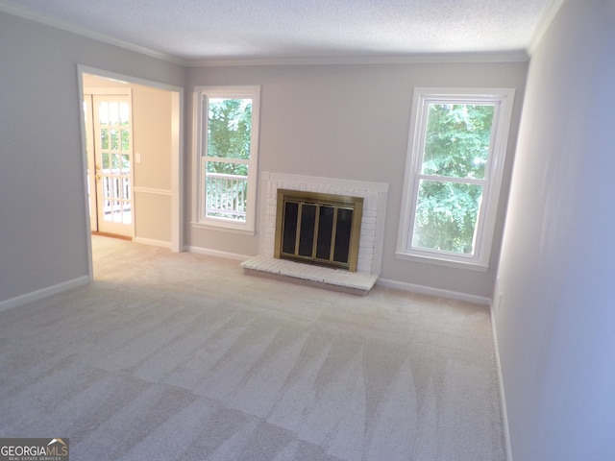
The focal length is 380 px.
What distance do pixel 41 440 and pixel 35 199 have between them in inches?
87.3

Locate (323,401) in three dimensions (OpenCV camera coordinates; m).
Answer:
(0.09, 1.00, 2.25)

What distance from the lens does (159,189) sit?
5.25m

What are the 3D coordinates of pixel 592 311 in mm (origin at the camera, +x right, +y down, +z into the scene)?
(823, 235, 1110)

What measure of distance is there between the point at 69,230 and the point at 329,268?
2.66 metres

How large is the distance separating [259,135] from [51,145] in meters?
2.10

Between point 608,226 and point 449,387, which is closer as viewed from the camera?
point 608,226

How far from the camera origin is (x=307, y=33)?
3246 mm

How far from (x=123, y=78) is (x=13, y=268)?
82.5 inches

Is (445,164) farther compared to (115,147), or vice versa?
(115,147)

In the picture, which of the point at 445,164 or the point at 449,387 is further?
the point at 445,164

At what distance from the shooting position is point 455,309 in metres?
3.76

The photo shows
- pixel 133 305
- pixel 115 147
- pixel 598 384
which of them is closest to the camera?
pixel 598 384

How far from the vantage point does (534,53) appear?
3117 mm

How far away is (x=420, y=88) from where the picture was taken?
3824 millimetres

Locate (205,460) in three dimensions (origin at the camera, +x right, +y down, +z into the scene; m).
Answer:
(-0.47, 1.06, 1.77)

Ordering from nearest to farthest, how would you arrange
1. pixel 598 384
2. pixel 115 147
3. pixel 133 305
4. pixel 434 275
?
pixel 598 384
pixel 133 305
pixel 434 275
pixel 115 147

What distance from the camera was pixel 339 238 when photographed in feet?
14.1

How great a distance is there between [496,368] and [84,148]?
400cm

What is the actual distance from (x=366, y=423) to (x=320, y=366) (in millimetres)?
591

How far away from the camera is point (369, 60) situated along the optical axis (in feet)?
12.9

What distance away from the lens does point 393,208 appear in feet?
13.6

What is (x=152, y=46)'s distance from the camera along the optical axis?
403 centimetres
